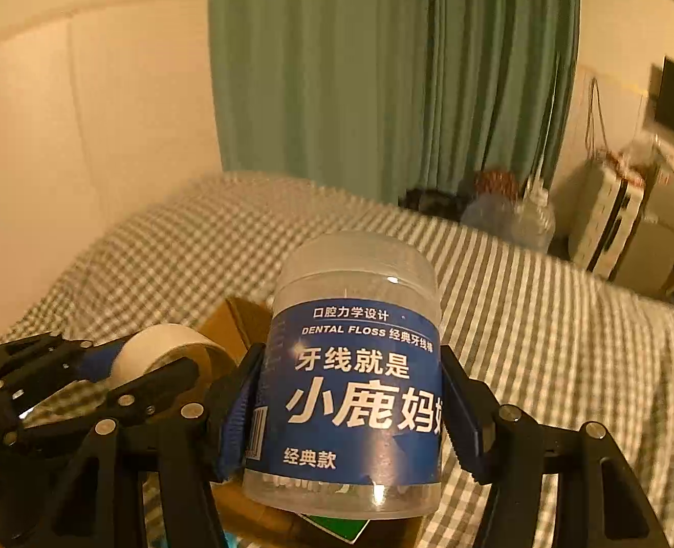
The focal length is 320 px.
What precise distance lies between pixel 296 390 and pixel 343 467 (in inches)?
0.99

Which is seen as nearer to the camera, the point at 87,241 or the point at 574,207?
the point at 87,241

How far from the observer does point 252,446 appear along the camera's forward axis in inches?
3.21

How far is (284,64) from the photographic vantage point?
82.3 cm

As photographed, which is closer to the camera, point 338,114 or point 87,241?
point 87,241

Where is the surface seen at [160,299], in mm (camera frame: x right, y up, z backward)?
(-260, -38, -414)

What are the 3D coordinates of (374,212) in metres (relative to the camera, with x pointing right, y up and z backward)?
(0.068, 0.110, -0.558)

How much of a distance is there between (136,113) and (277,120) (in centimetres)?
50.9

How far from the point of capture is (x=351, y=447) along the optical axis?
7.2 centimetres

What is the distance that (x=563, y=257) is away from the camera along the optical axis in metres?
1.503

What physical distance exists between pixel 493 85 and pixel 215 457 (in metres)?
2.145

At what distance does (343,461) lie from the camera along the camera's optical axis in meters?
0.070

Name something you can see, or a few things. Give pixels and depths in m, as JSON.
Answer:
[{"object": "dental floss jar", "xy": [357, 375], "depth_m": 0.082}]

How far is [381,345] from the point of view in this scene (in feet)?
0.288

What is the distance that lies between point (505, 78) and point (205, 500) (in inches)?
85.16

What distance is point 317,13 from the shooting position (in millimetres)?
791

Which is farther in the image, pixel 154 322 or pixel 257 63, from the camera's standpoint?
pixel 257 63

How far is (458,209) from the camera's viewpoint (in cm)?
195.3
